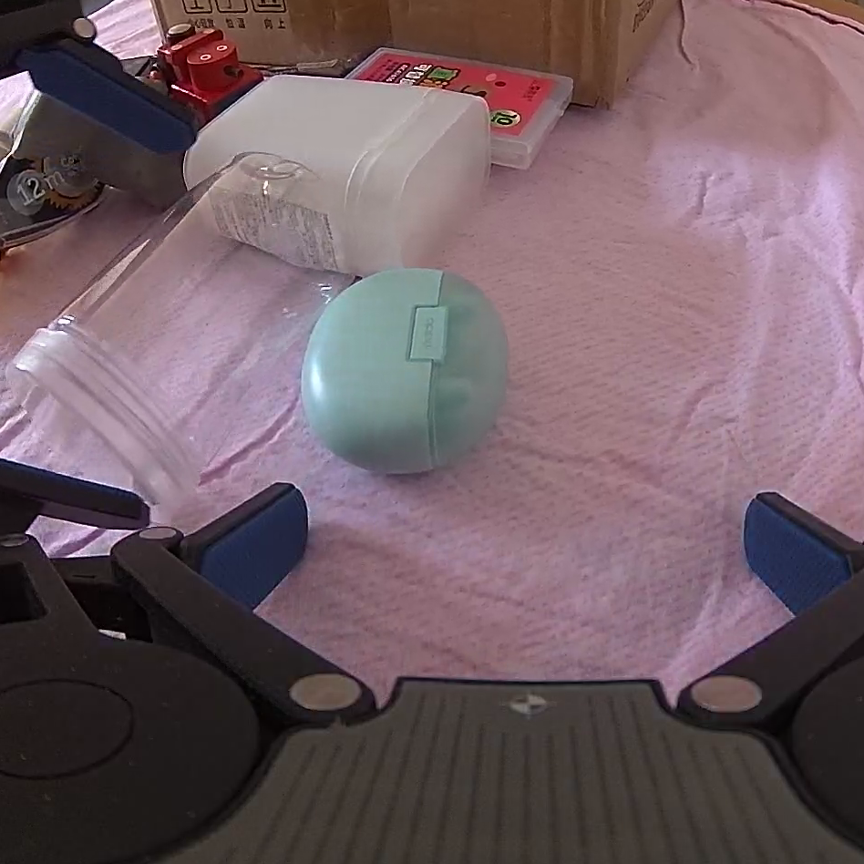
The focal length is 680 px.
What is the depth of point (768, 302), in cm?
19.8
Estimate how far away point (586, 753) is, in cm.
4.6
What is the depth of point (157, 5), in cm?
28.9
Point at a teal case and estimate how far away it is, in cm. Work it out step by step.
Pixel: (406, 384)
Endpoints: (302, 371), (507, 371)
Size in the image = 507 - 302 = 205 px
True size ~ 5.0 cm
Depth = focal length * true size / size in the image = 680 * 5.0 / 205 = 16.6 cm
